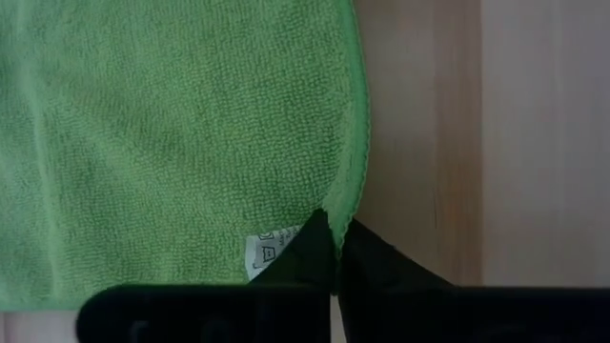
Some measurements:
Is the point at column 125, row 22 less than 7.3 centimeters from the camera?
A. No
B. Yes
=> A
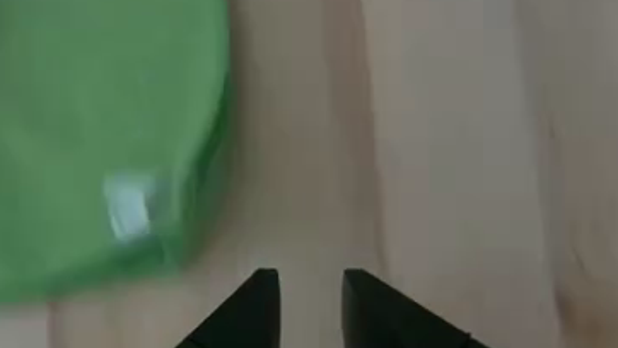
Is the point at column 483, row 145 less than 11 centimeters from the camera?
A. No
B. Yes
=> A
